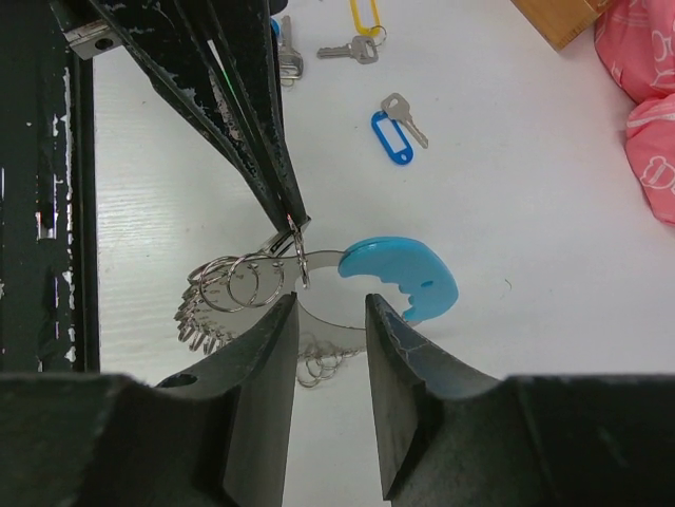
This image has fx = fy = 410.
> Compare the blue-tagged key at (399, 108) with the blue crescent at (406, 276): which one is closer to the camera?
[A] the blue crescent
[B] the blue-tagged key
[A]
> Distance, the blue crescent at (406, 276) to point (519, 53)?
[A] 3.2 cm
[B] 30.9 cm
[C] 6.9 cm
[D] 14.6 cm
[B]
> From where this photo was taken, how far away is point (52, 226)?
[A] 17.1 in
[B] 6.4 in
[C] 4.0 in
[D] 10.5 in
[D]
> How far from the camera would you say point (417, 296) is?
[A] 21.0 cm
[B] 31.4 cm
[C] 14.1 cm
[A]
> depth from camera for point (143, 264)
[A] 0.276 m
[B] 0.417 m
[A]
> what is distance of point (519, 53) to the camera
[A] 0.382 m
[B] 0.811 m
[A]
